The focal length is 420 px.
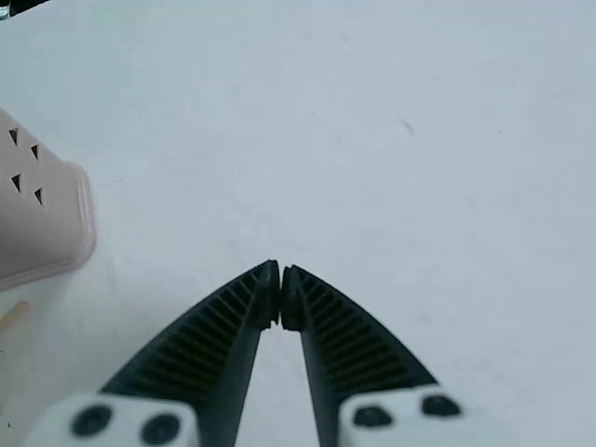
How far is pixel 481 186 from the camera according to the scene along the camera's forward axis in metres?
0.25

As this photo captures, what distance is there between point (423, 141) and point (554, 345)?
0.433 feet

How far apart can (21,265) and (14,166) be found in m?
0.07

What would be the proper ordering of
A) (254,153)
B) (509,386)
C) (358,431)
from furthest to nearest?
(254,153), (509,386), (358,431)

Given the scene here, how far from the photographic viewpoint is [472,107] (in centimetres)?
26.6

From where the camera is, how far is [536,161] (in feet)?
0.82

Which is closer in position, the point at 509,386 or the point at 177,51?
the point at 509,386

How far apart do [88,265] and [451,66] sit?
260 millimetres

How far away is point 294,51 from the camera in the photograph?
11.59 inches

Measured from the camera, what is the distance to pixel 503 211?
0.793 ft

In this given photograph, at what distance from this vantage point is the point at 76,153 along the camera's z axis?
0.28m

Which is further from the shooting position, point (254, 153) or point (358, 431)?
point (254, 153)

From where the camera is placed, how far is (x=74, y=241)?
23.9 cm

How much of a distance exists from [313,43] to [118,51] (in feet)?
0.47

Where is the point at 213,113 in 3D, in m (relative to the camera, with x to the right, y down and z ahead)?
(-0.053, -0.070, 0.284)

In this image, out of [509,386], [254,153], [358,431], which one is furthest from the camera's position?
[254,153]

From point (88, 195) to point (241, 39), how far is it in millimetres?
150

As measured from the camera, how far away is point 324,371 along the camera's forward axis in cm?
9.1

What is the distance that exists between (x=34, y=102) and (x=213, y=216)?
16.5 centimetres

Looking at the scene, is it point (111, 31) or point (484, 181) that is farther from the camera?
point (111, 31)

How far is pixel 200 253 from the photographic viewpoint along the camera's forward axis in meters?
0.25

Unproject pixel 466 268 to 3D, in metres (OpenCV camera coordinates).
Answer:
(0.095, 0.028, 0.233)

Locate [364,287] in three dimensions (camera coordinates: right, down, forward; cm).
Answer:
(4.0, 3.9, 23.4)
